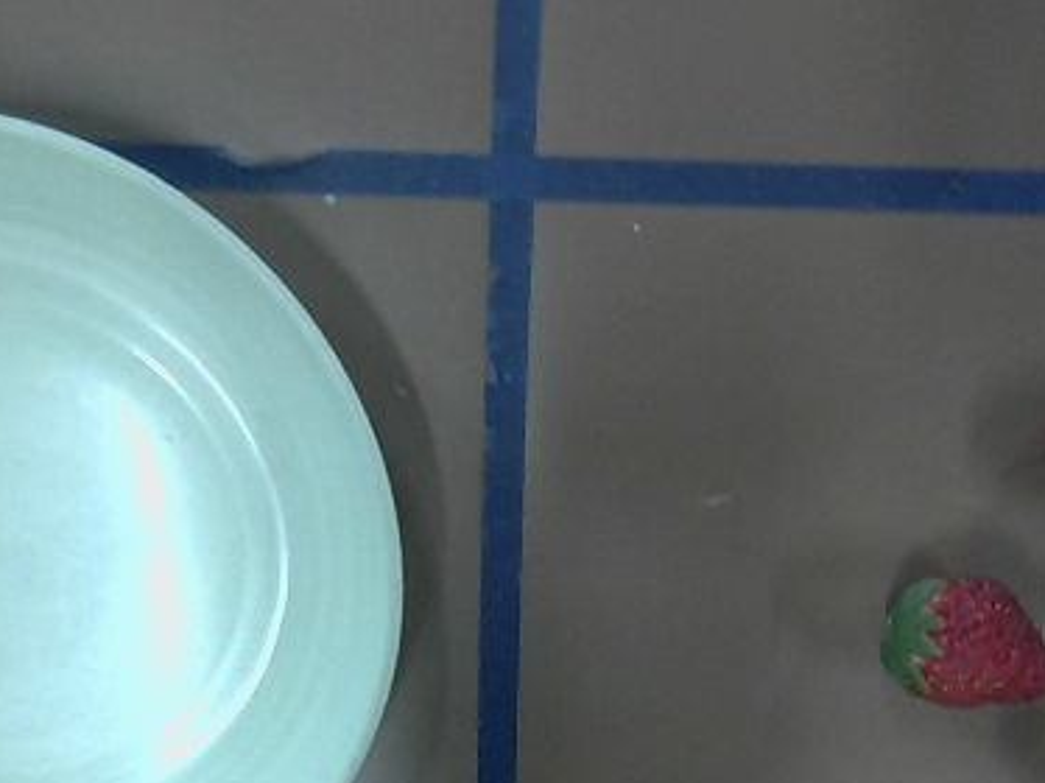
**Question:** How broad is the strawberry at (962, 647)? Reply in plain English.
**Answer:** A gripper closing on the strawberry at (962, 647) needs an opening of about 0.035 m.

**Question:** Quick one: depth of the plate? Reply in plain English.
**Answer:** In this image, the depth of the plate is roughly 0.300 m.

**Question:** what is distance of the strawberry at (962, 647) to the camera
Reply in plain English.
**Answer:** By my estimate, the strawberry at (962, 647) is 0.293 m from the camera.

